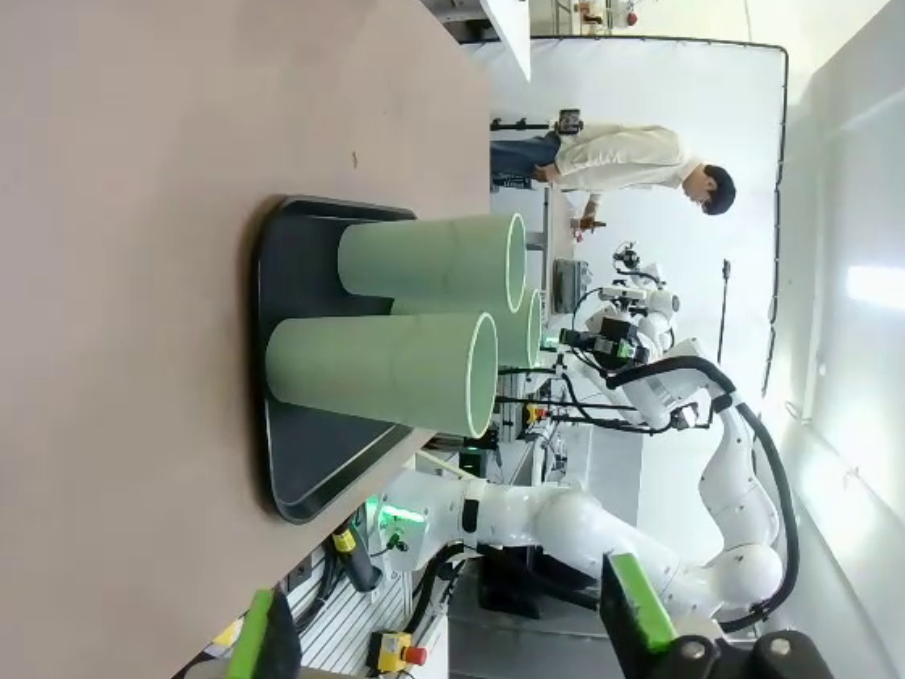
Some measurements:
Let me know whether the cup at (x=411, y=371) exceeds 1 inch in width. Answer yes or no. Yes.
